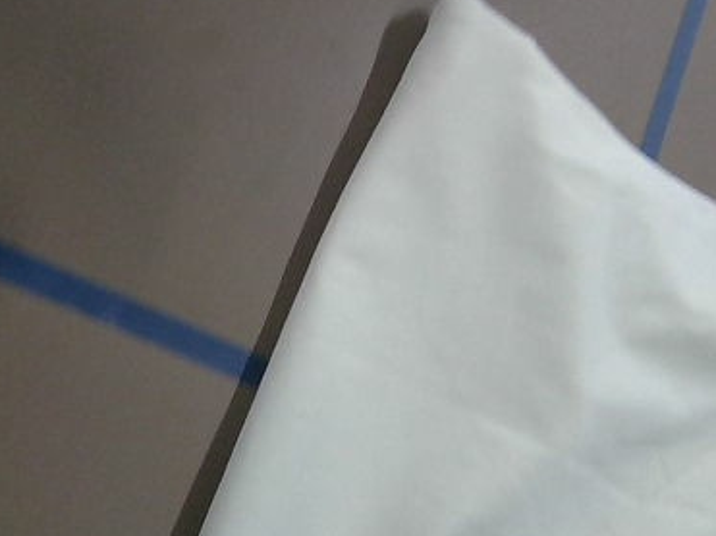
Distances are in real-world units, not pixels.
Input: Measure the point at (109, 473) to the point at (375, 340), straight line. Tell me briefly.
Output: Just about 9.0 cm.
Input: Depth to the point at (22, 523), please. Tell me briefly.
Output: Depth: 24.3 cm.
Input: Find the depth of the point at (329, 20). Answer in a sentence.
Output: It's 29.1 cm away.
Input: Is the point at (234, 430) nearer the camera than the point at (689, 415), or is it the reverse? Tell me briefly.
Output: Going with the point at (234, 430).
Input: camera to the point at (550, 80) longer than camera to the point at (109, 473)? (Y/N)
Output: Y
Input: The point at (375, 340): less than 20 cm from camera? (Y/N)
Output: N
